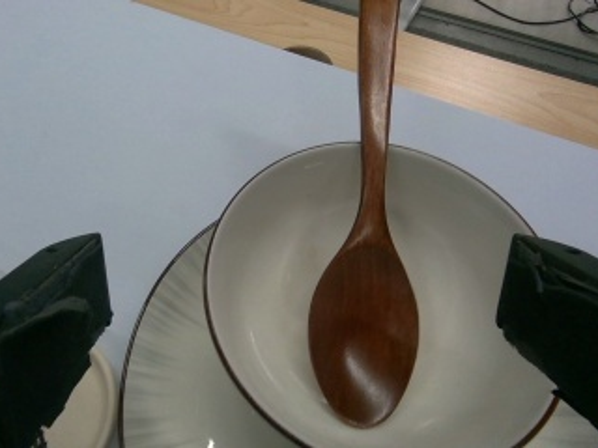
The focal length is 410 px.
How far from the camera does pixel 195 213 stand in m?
0.226

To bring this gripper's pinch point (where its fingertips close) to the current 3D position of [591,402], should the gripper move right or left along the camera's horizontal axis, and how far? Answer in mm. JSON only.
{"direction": "right", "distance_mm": 50}

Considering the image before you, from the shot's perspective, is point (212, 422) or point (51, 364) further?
point (212, 422)

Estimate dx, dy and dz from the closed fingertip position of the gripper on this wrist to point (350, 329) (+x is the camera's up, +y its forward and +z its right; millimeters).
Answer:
(-32, 37, 19)

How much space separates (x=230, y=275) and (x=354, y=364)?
0.055 meters

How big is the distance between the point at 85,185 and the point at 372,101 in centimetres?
17.1

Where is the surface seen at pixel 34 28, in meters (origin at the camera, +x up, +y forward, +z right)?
(0.153, 0.299, -0.206)

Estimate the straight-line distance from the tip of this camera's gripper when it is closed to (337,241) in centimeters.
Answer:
7.5

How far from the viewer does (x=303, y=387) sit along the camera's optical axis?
6.09 inches

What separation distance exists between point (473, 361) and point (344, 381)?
5.1 centimetres

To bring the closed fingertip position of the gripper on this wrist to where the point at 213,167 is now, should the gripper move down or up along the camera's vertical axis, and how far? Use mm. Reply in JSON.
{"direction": "up", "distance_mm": 41}

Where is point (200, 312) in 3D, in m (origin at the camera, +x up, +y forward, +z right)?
(-0.041, 0.183, -0.045)

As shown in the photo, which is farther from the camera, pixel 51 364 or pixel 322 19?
pixel 322 19

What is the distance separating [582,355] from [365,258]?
8.7cm

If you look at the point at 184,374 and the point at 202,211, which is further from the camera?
the point at 202,211

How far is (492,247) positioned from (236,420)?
12.3 centimetres

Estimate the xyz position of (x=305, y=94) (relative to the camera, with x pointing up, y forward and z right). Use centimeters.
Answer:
(9.0, 28.4, 0.4)

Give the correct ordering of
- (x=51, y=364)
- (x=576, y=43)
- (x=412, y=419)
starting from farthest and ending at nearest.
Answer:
(x=576, y=43)
(x=412, y=419)
(x=51, y=364)

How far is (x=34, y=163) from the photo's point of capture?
23.4cm

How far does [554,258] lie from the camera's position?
0.261ft

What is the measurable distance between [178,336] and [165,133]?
139 mm

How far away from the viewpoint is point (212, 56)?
0.972ft

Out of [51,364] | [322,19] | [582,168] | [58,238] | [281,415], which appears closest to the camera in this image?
[51,364]

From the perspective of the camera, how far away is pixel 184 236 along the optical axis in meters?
0.218

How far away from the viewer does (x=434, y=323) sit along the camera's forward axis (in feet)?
0.560

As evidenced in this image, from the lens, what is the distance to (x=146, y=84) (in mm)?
276

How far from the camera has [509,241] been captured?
154 mm
